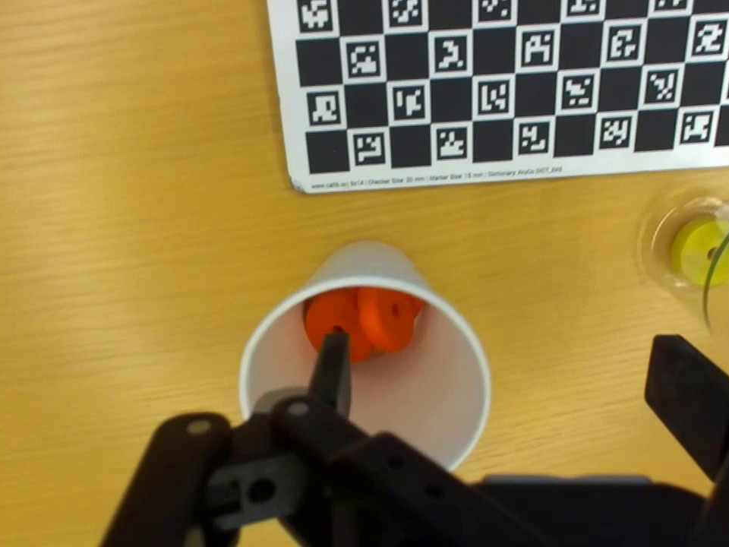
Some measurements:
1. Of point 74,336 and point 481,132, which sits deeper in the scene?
point 74,336
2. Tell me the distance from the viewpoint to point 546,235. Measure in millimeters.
290
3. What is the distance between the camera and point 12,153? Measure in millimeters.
282
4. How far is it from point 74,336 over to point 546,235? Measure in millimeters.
260
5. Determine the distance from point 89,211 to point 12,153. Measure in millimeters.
43
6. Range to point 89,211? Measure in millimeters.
290
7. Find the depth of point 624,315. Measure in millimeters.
304
